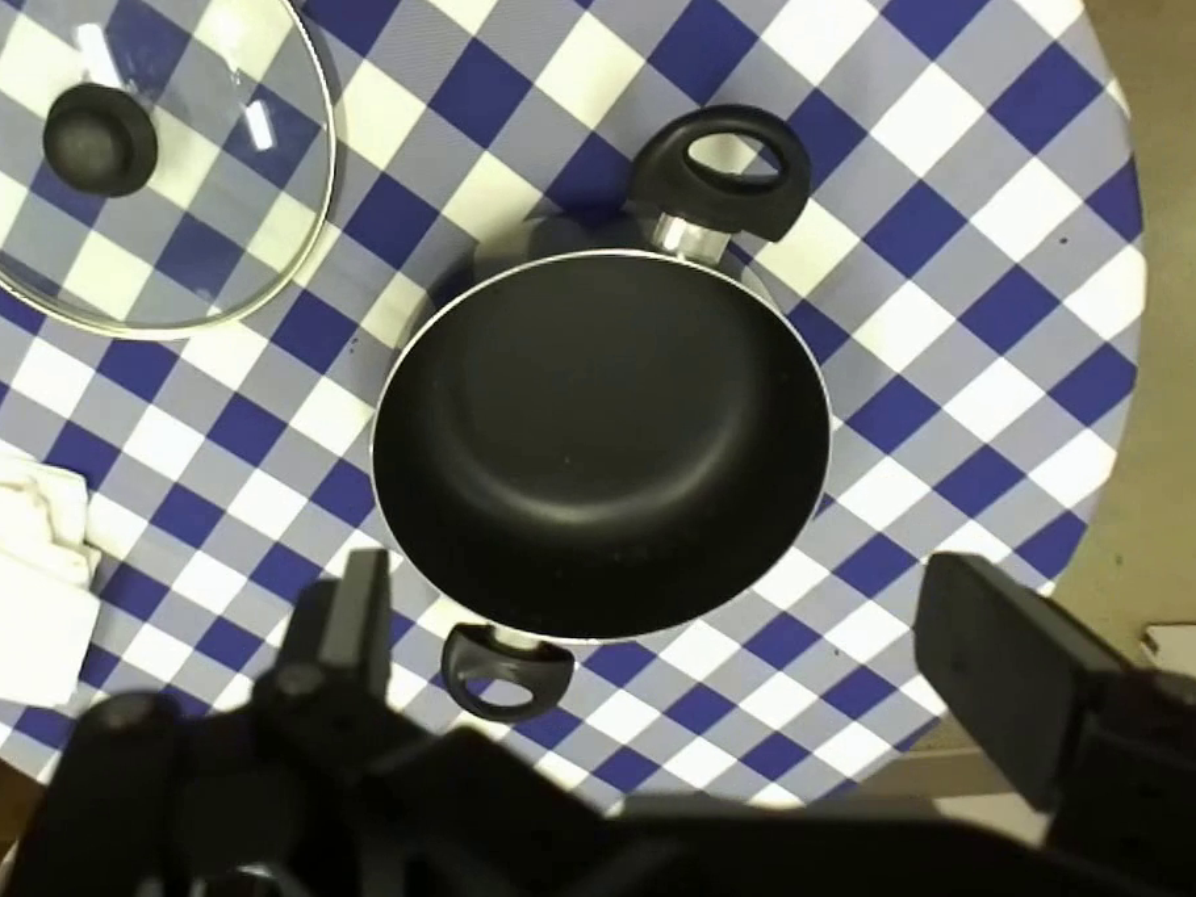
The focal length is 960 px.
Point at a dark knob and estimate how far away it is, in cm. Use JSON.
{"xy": [96, 133], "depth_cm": 48.1}
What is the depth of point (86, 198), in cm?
55.6
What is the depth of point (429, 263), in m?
0.57
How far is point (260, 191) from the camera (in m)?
0.55
